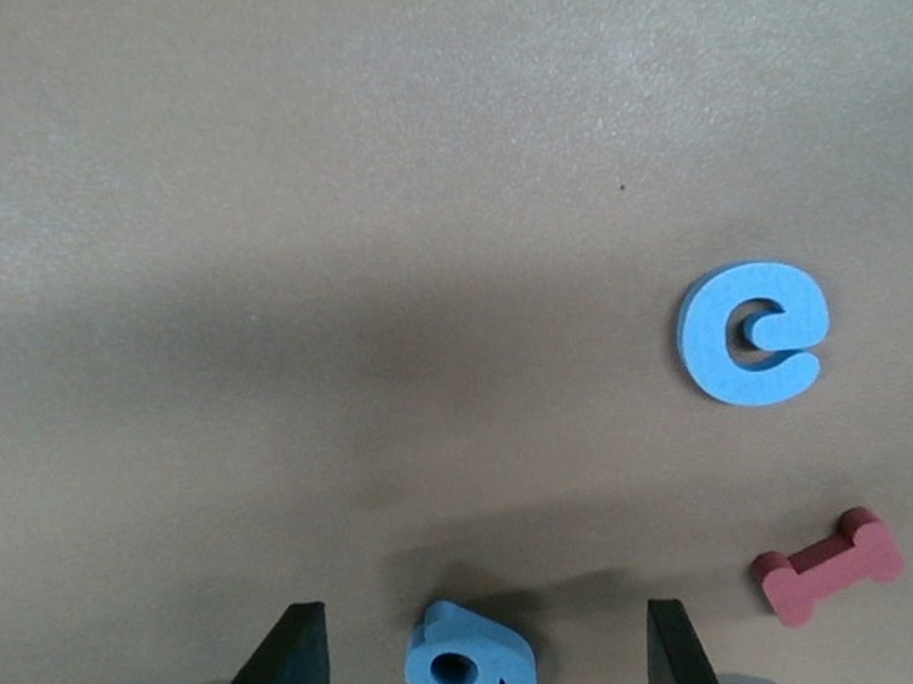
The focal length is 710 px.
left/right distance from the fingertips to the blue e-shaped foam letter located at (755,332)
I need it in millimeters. 58 millimeters right
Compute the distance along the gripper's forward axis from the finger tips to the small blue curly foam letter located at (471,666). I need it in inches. 0.4 inches
